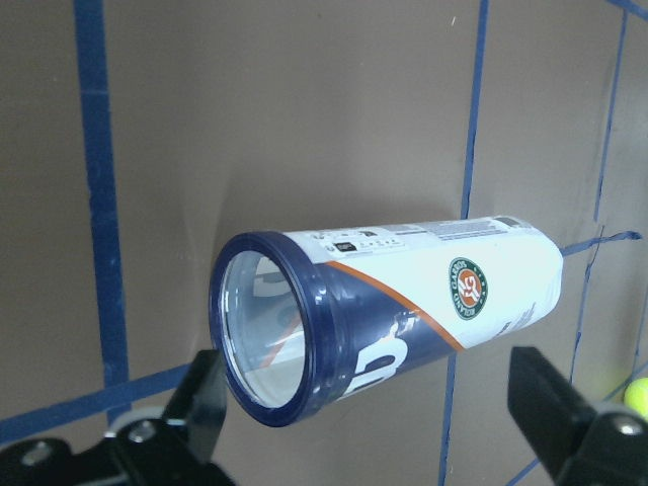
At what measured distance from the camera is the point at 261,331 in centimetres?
21.0

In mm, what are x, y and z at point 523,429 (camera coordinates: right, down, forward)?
(54, 53, 133)

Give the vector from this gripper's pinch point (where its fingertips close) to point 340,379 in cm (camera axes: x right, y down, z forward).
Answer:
(-0.8, 1.2, 1.5)

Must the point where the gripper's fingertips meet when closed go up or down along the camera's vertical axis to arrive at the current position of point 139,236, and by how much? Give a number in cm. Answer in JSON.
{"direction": "up", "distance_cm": 4.1}

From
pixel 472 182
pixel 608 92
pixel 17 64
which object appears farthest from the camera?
pixel 608 92

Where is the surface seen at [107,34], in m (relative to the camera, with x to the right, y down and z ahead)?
(-0.081, -0.075, 0.170)

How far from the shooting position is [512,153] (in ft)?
1.198

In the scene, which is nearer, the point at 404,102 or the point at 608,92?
the point at 404,102

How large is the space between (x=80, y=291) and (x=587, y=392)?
606mm

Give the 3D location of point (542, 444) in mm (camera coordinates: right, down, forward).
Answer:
(54, 52, 121)

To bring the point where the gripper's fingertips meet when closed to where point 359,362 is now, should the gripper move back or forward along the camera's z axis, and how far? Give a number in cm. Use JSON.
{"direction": "forward", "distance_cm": 1.9}

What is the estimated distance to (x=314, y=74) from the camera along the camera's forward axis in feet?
0.761

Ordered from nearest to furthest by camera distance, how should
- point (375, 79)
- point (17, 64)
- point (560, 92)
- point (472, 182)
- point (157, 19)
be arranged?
point (17, 64)
point (157, 19)
point (375, 79)
point (472, 182)
point (560, 92)

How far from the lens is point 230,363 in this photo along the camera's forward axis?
20.3cm

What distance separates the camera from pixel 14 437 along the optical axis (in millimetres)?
174

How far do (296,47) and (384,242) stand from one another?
0.101m

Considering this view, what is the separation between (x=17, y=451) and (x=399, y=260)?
146 mm

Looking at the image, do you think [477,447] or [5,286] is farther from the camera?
[477,447]

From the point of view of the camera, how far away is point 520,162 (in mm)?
376

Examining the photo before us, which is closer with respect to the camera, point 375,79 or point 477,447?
point 375,79

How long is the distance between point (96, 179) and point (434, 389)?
0.911 feet

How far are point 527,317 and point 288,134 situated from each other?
170 mm

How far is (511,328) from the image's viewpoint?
0.886 ft

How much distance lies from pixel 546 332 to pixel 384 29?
0.350 metres

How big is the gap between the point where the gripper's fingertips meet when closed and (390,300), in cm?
3.4

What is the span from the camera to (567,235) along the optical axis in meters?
0.459

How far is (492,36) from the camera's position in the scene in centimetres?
32.0
